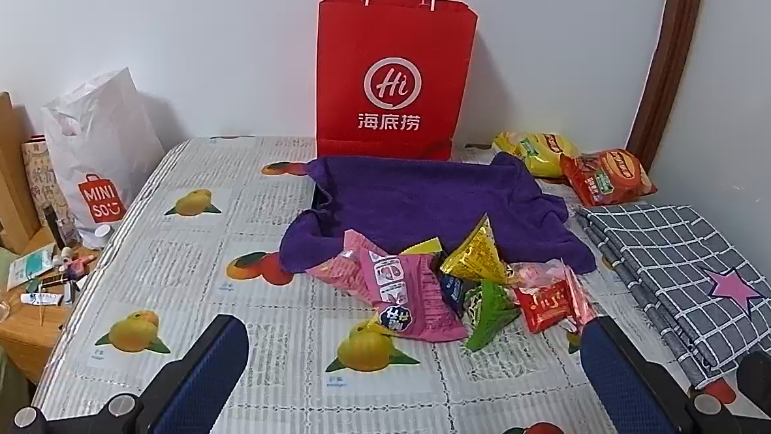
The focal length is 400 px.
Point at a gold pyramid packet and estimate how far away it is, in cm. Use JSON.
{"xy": [478, 257], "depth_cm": 40.4}
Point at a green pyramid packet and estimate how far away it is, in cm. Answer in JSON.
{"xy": [487, 313], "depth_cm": 36.9}
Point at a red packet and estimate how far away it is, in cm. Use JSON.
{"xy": [546, 306], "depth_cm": 40.3}
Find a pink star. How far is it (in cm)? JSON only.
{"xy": [735, 289], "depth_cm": 43.9}
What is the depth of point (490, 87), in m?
0.738
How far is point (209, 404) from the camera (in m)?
0.080
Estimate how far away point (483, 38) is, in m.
0.680
